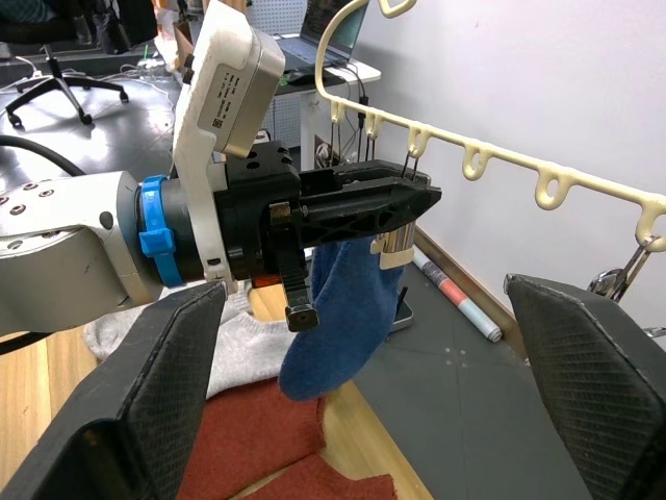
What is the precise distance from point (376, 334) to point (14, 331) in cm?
21.1

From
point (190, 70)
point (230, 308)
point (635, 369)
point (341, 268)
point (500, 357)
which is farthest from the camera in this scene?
point (500, 357)

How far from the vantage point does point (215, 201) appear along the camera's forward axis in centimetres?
16.8

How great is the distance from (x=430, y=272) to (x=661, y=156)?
706 millimetres

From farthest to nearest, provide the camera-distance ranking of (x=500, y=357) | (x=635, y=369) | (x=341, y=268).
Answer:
(x=500, y=357)
(x=341, y=268)
(x=635, y=369)

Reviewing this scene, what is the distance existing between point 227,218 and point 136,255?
1.67 inches

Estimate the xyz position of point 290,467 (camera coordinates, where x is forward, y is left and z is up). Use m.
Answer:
(0.317, 0.033, -0.173)

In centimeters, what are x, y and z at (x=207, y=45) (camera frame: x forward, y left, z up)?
(13.2, 4.1, 6.7)

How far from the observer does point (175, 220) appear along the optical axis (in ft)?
0.571

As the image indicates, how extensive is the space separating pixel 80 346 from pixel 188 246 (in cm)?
29.9

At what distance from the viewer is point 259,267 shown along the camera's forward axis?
18.5 cm

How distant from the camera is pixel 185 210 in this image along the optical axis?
175 millimetres

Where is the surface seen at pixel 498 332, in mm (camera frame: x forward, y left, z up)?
(1138, -469, -242)

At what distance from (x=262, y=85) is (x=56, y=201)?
0.097m

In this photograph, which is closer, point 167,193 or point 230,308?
point 167,193

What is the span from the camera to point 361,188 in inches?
7.41

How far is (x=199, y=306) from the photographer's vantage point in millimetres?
87

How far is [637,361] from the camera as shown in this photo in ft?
0.208

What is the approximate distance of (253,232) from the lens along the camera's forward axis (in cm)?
17.7

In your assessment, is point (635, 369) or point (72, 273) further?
point (72, 273)

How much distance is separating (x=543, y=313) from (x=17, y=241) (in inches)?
6.92

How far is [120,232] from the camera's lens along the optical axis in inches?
6.30

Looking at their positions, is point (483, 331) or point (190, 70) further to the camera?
point (483, 331)
